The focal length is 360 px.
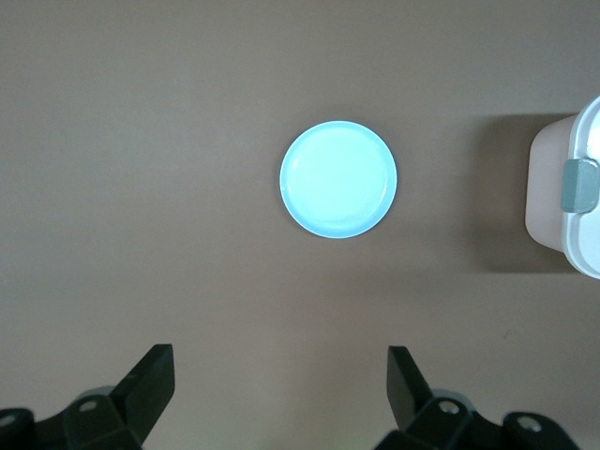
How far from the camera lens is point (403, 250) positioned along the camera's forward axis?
610mm

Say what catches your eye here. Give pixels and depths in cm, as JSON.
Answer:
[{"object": "empty light blue plate", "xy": [339, 178], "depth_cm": 59.0}]

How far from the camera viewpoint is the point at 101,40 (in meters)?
0.580

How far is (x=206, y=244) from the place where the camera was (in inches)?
24.34

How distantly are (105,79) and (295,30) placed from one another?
1.047ft

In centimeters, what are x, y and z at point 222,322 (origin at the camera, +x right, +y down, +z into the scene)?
(-14.1, 16.5, 63.6)

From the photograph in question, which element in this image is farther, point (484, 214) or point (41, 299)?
point (41, 299)

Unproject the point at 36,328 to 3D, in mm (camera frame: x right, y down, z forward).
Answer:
(-480, 179, 647)

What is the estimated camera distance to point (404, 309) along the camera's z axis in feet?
2.046

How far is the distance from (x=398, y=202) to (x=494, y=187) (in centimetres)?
15.8

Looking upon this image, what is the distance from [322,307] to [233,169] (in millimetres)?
278

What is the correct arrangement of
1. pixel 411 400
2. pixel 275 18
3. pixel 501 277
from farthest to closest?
1. pixel 501 277
2. pixel 275 18
3. pixel 411 400

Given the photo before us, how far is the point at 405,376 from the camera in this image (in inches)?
4.93

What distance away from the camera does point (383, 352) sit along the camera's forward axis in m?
0.634

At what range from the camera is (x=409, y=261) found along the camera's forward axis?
0.612m

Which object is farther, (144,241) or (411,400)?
(144,241)

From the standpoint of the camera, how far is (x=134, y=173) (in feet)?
1.990

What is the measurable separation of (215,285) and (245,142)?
0.249m
